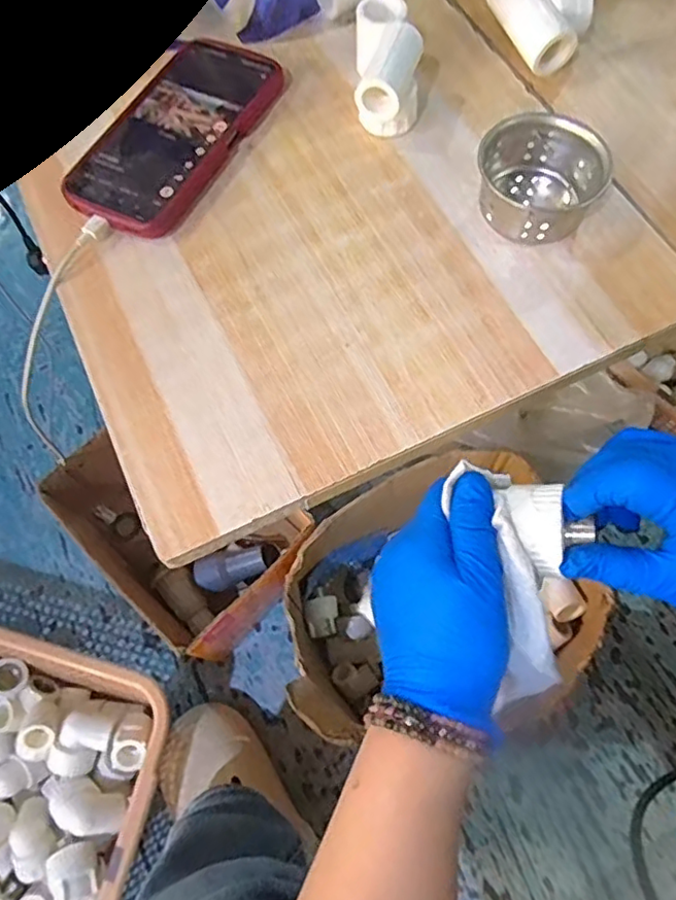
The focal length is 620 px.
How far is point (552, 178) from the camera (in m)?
0.354
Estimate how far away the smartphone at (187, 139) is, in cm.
41.8
